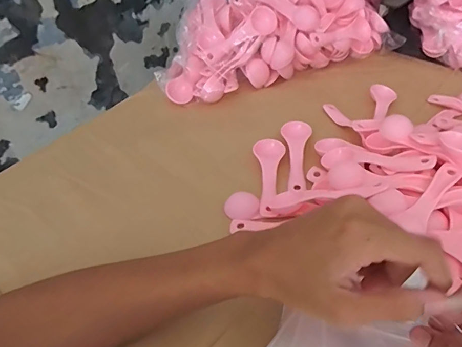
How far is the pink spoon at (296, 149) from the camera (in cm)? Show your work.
Edge pixels: (295, 121), (300, 189)
Real size across the line of sight ≈ 7.7 cm
Size in pixels = √((300 − 295)² + (189 − 121)²) = 68 px
Focal length ≈ 400 px
Depth = focal length × real size / size in pixels = 400 × 7.7 / 68 = 45.3 cm
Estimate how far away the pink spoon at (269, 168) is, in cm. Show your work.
Edge pixels: (260, 140), (268, 214)
Real size across the line of sight ≈ 7.9 cm
Size in pixels = √((268 − 260)² + (214 − 140)²) = 74 px
Depth = focal length × real size / size in pixels = 400 × 7.9 / 74 = 42.7 cm
